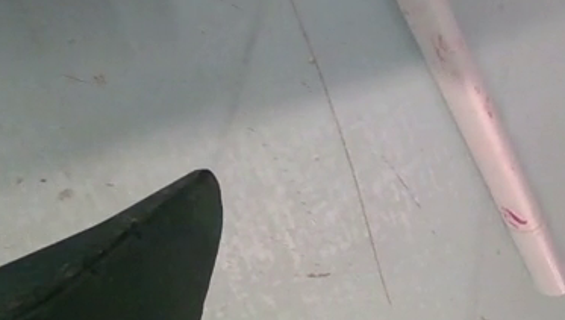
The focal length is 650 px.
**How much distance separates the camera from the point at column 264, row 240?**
20.1 cm from the camera.

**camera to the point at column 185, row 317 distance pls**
Depth: 13.6 cm.

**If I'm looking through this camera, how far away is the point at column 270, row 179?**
It's about 19.5 cm away.

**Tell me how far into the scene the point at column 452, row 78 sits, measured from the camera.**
It's roughly 18.8 cm from the lens.

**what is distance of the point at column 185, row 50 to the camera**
Somewhere near 18.0 cm.

